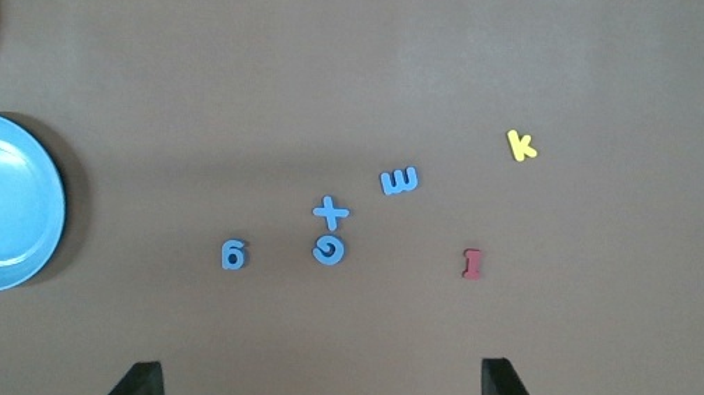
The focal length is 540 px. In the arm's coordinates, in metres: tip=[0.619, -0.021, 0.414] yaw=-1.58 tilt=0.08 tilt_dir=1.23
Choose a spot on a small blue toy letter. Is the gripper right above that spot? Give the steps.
Small blue toy letter: pixel (401, 183)
Where the gripper would land: (375, 191)
Error right in the picture ~ 0.028 m
Error up in the picture ~ 0.008 m
Picture right, in the arm's axes = (cos(yaw), sin(yaw)) = (cos(-1.58), sin(-1.58)) = (-0.009, -1.000)
Picture up, in the arm's axes = (-sin(yaw), cos(yaw)) = (1.000, -0.009)
Move = error right * picture right + error up * picture up = 0.028 * (-0.009, -1.000) + 0.008 * (1.000, -0.009) = (0.008, -0.028) m
New position = tip + move = (0.619, -0.021) + (0.008, -0.028) = (0.627, -0.049) m
Length of the move = sqrt(0.008**2 + (-0.028)**2) = 0.029 m
Lined up (within 0.02 m)? 0.029 >= 0.02, so no
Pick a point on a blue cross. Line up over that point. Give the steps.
Blue cross: pixel (326, 211)
Where the gripper would land: (375, 191)
Error right in the picture ~ -0.052 m
Error up in the picture ~ -0.020 m
Picture right, in the arm's axes = (cos(yaw), sin(yaw)) = (cos(-1.58), sin(-1.58)) = (-0.009, -1.000)
Picture up, in the arm's axes = (-sin(yaw), cos(yaw)) = (1.000, -0.009)
Move = error right * picture right + error up * picture up = -0.052 * (-0.009, -1.000) + (-0.020) * (1.000, -0.009) = (-0.020, 0.052) m
New position = tip + move = (0.619, -0.021) + (-0.020, 0.052) = (0.599, 0.031) m
Length of the move = sqrt((-0.020)**2 + 0.052**2) = 0.056 m
Lined up to begin with (within 0.02 m)? 0.056 >= 0.02, so no
